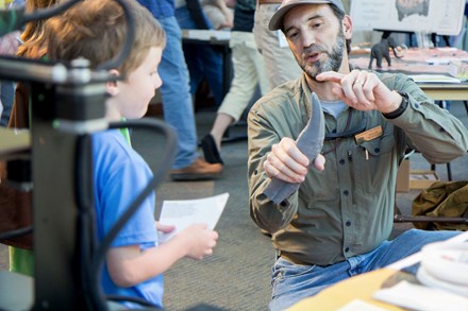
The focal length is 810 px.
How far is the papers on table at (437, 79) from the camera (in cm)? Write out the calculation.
Endpoints: (412, 78), (459, 79)
Physical size ~ 20.2 cm
Size in pixels = sqrt((459 - 412)**2 + (79 - 78)**2) = 47 px
Depth = focal length * physical size / size in pixels = 810 * 20.2 / 47 = 348.1 cm
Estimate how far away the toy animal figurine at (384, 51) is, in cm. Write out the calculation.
Endpoints: (389, 34), (389, 66)
Physical size ~ 15.3 cm
Size in pixels = 66 - 34 = 32 px
Depth = focal length * physical size / size in pixels = 810 * 15.3 / 32 = 387.3 cm
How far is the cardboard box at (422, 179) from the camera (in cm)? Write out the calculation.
Endpoints: (409, 179), (439, 179)
Physical size ~ 17.9 cm
Size in pixels = 439 - 409 = 30 px
Depth = focal length * physical size / size in pixels = 810 * 17.9 / 30 = 483.3 cm
